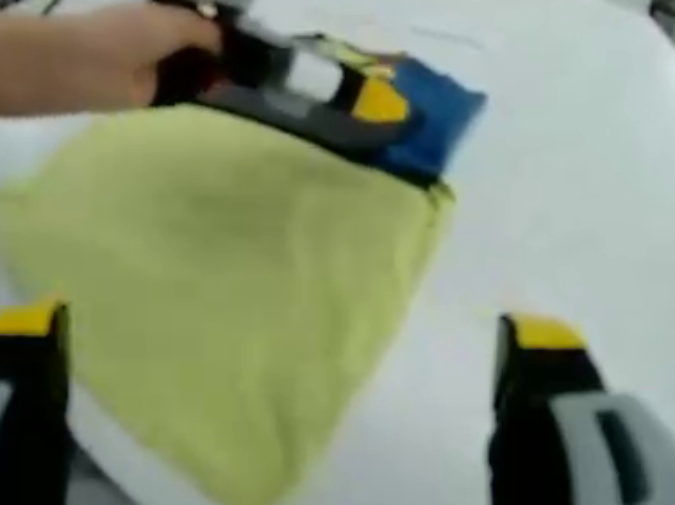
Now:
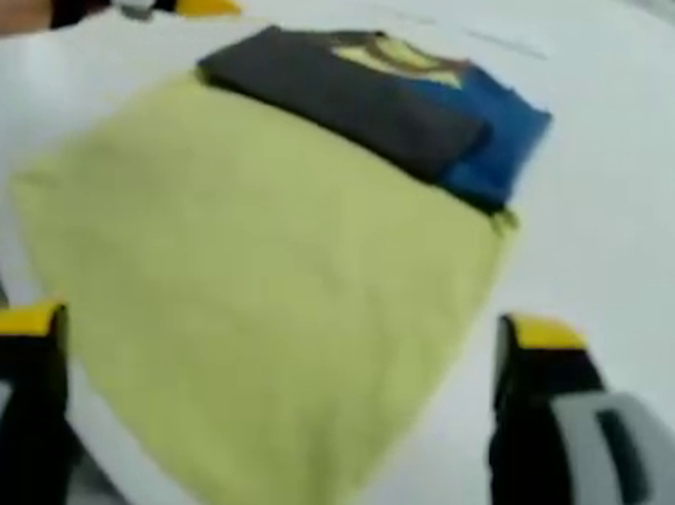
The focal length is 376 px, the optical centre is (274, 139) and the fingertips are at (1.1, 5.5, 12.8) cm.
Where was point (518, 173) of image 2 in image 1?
[452, 150]
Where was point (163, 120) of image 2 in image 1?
[127, 134]
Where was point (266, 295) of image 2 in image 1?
[227, 279]
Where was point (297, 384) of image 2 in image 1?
[259, 356]
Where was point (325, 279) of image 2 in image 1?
[280, 260]
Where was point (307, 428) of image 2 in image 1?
[271, 396]
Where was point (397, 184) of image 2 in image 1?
[338, 170]
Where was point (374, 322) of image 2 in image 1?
[325, 295]
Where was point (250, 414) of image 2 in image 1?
[220, 388]
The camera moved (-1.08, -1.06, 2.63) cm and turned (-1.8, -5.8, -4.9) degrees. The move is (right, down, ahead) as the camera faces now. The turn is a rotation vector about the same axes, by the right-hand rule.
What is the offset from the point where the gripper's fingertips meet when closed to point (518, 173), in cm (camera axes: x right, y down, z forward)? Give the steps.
Same point in image 1: (452, 150)
Lens distortion: too large to triangulate
Estimated depth ~ 23.4 cm
Right of the camera ~ 17.9 cm
Down from the camera ~ 2.6 cm
Offset = (right, down, depth) - fingertips = (17.9, 2.6, 23.4) - (1.1, 5.5, 12.8) = (16.8, -2.9, 10.6) cm
Between the fingers? no
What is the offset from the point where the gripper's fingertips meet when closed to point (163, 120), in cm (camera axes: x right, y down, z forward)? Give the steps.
Same point in image 1: (127, 134)
Lens distortion: small
Corrected for the turn = (127, 134) rotated by (1.8, 5.8, 4.9) degrees = (171, 112)
Parallax in x = 171 - 163 = 8 px, too small to triangulate
Estimated depth ~ 35.4 cm
Right of the camera ~ -10.8 cm
Down from the camera ~ -1.8 cm
Offset = (right, down, depth) - fingertips = (-10.8, -1.8, 35.4) - (1.1, 5.5, 12.8) = (-11.9, -7.3, 22.6) cm
Between the fingers? no
